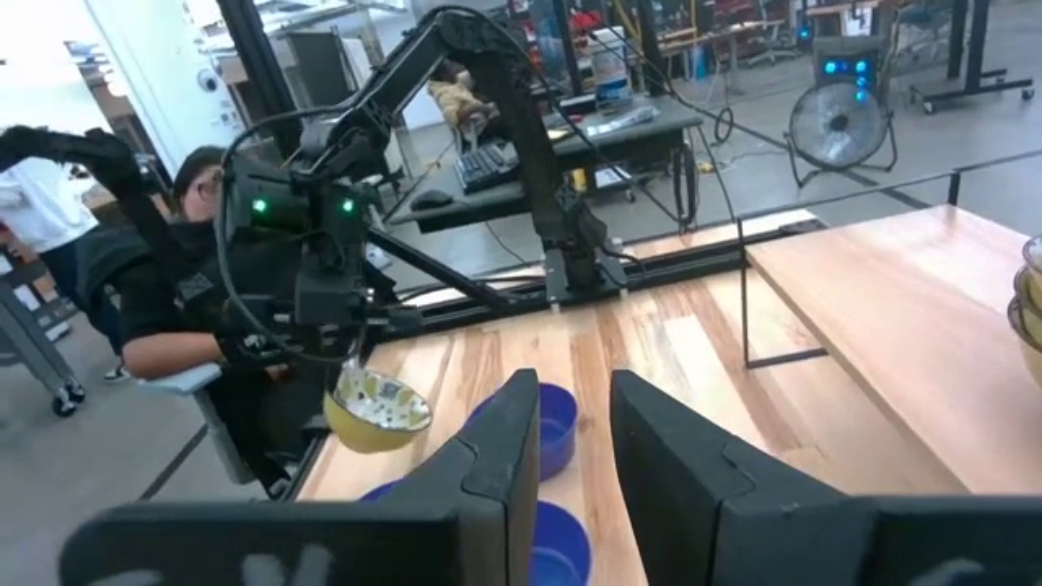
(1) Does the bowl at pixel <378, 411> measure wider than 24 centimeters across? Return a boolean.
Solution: false
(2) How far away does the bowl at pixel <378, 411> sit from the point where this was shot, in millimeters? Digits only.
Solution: 566
